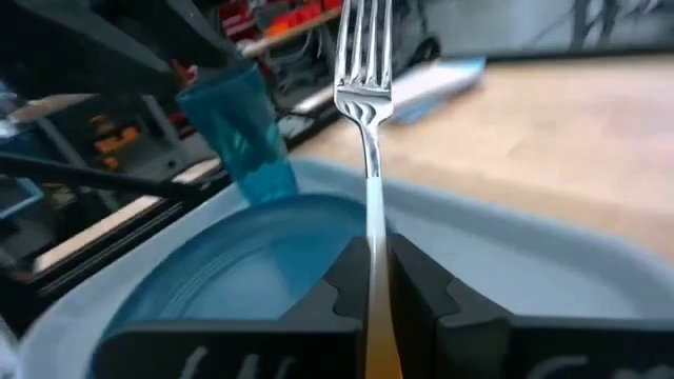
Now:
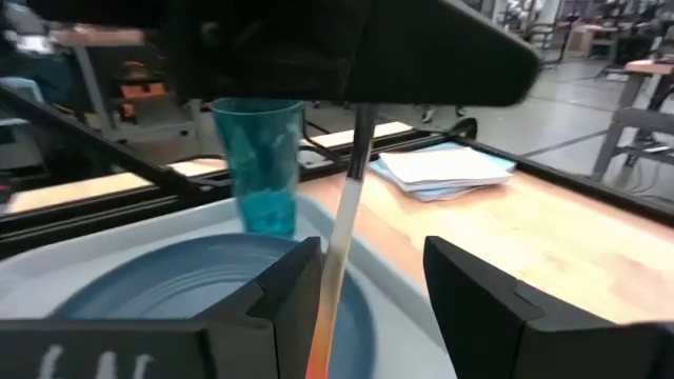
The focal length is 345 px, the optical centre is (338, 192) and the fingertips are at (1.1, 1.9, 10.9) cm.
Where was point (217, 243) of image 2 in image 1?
[231, 223]
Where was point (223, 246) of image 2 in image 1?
[238, 224]
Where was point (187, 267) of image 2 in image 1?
[212, 252]
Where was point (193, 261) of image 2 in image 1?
[215, 245]
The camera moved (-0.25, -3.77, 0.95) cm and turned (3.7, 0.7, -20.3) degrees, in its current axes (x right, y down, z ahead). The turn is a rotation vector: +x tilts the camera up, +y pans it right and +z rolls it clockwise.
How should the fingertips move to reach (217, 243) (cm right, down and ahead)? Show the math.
Same point in image 1: (231, 223)
Lens distortion: small
With the camera's turn undone = (231, 223) rotated by (-3.7, -0.7, 20.3) degrees = (218, 205)
Parallax in y = 205 − 243 = -38 px
Pixels from centre = 205 − 192 = 13 px
Depth = (focal length × move down − pixels from centre × move ahead) / parallax = (345 × (-3.77) − 13 × 0.95) / (-38) = (-1300.65 − 12.35) / (-38) = -1313 / (-38) = 34.6 cm
Right of the camera = (x − centre x) × depth / focal length = (217 − 338) × 34.6 / 345 = -12.1 cm
Down from the camera = (y − centre y) × depth / focal length = (243 − 192) × 34.6 / 345 = 5.1 cm
Offset = (right, down, depth) − fingertips = (-12.1, 5.1, 34.6) − (1.1, 1.9, 10.9) = (-13.2, 3.2, 23.7) cm
Between the fingers? no
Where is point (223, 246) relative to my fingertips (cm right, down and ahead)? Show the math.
Same point in image 1: (238, 224)
Lens distortion: small
With the camera's turn undone = (238, 224) rotated by (-3.7, -0.7, 20.3) degrees = (224, 208)
Parallax in y = 208 − 246 = -38 px
Pixels from centre = 208 − 192 = 16 px
Depth = (focal length × move down − pixels from centre × move ahead) / parallax = (345 × (-3.77) − 16 × 0.95) / (-38) = (-1300.65 − 15.2) / (-38) = -1315.85 / (-38) = 34.6 cm
Right of the camera = (x − centre x) × depth / focal length = (223 − 338) × 34.6 / 345 = -11.5 cm
Down from the camera = (y − centre y) × depth / focal length = (246 − 192) × 34.6 / 345 = 5.4 cm
Offset = (right, down, depth) − fingertips = (-11.5, 5.4, 34.6) − (1.1, 1.9, 10.9) = (-12.6, 3.5, 23.7) cm
Between the fingers? no
